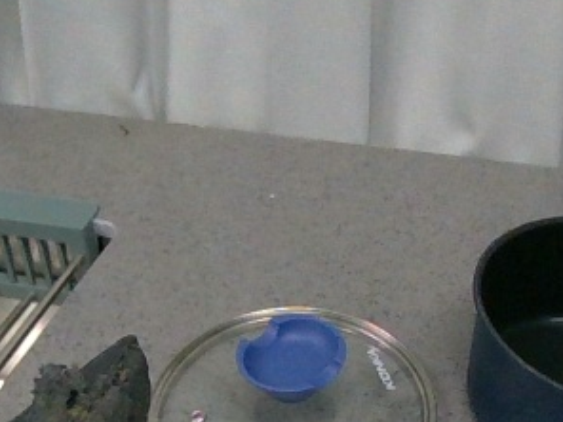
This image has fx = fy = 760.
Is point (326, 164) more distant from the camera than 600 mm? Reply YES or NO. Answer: YES
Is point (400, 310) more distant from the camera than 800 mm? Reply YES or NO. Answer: NO
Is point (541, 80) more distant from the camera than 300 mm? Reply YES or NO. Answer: YES
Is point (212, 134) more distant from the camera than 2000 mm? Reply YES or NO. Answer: NO
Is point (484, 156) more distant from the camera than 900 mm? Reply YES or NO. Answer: NO
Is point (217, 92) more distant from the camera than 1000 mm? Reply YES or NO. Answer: NO
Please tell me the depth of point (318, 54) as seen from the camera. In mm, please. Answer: 702 mm
